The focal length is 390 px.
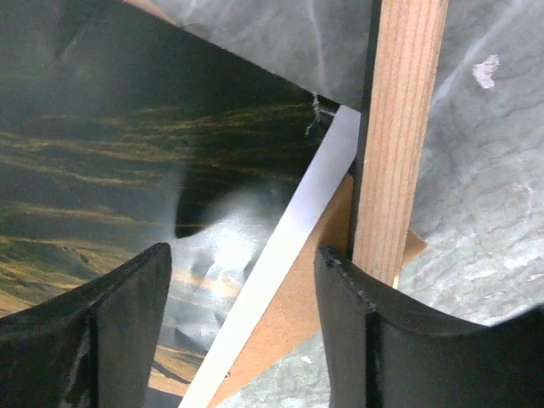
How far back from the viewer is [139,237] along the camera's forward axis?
161mm

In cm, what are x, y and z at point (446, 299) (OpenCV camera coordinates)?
(7.2, 3.9, 16.1)

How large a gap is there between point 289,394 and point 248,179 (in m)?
0.122

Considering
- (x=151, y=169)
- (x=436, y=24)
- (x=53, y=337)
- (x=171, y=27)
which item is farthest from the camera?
(x=151, y=169)

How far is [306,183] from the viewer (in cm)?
13.9

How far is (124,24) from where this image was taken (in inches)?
4.96

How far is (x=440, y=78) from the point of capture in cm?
12.5

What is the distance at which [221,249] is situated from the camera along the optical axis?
0.516 feet

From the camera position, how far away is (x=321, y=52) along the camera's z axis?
126mm

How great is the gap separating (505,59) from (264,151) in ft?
0.265

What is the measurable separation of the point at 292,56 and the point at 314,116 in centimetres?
2.1

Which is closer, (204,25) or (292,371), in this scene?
(204,25)

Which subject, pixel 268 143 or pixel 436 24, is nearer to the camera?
pixel 436 24

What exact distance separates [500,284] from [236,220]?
10.7 centimetres

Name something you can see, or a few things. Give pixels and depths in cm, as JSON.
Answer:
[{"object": "backing board", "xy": [300, 303], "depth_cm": 16.5}]

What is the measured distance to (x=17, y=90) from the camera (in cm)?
14.1

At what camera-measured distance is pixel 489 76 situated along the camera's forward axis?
12.3cm

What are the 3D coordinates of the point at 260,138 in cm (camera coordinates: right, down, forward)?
(-0.4, -2.3, 13.5)
